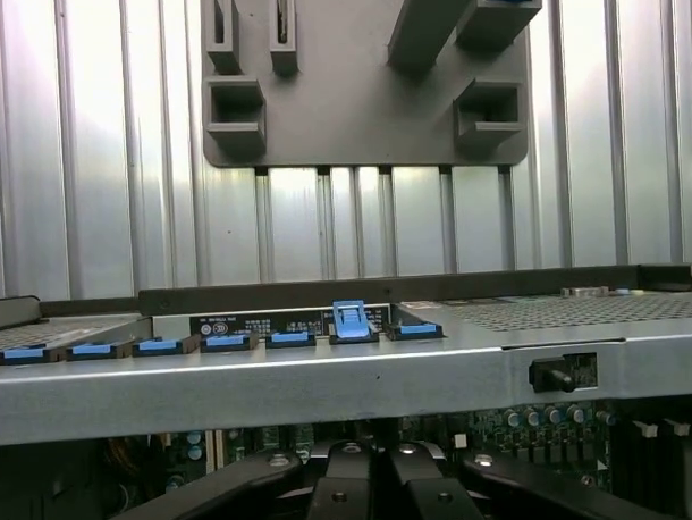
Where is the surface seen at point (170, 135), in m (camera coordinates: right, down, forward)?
(-0.110, -0.078, 0.282)

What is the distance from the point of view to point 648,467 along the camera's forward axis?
0.891 ft

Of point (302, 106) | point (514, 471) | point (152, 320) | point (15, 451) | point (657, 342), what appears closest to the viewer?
point (514, 471)

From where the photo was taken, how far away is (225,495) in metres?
0.09

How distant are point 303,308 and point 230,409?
6.03 inches

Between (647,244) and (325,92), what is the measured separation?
236 mm

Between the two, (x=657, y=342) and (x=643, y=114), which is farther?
(x=643, y=114)

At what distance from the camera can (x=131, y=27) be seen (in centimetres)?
28.1

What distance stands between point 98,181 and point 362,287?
177 mm

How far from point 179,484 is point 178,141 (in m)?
0.21

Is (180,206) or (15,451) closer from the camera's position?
(15,451)

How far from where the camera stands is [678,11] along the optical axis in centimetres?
30.5

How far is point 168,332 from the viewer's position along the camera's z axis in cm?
26.1

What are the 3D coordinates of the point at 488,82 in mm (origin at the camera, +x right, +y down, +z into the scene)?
(79, -99, 249)

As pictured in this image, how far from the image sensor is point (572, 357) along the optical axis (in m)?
0.12

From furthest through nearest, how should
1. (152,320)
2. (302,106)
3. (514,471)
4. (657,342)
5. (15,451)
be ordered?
(302,106) → (152,320) → (15,451) → (657,342) → (514,471)

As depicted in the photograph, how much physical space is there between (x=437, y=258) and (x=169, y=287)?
0.17 metres

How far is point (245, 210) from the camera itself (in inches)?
11.15

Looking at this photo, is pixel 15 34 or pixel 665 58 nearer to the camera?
pixel 15 34

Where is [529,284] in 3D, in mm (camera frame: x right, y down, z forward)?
(113, 15, 275)

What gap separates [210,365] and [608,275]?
258 mm

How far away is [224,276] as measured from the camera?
28.0 cm

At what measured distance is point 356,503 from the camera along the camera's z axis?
7.9cm
